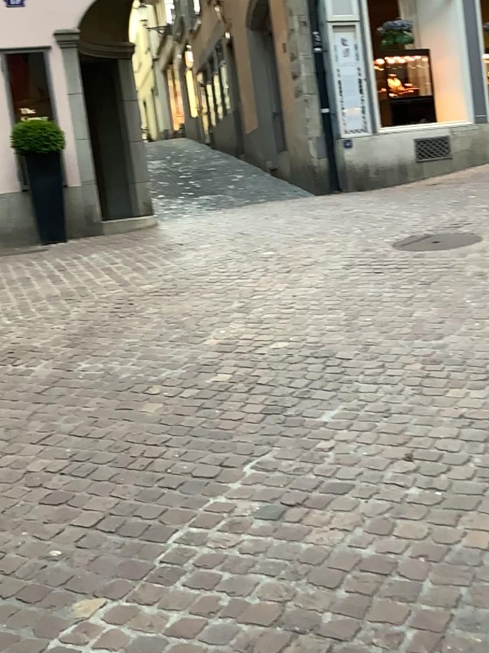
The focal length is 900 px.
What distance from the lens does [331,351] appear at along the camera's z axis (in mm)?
4585

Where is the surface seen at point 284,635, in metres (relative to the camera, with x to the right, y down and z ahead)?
(0.10, 0.77, 2.31)

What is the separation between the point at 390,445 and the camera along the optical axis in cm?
336

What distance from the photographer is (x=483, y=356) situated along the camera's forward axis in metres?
4.22

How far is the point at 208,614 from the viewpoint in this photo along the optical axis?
246cm

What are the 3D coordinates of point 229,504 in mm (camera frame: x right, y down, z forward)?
(-48, 593, 3076)

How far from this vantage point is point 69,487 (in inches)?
133

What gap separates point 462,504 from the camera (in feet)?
9.28

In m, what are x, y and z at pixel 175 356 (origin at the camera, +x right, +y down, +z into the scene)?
(-0.37, 0.16, 4.85)

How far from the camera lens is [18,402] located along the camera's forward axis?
14.5 feet

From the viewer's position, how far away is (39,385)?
4649 mm

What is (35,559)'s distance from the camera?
2.88 meters
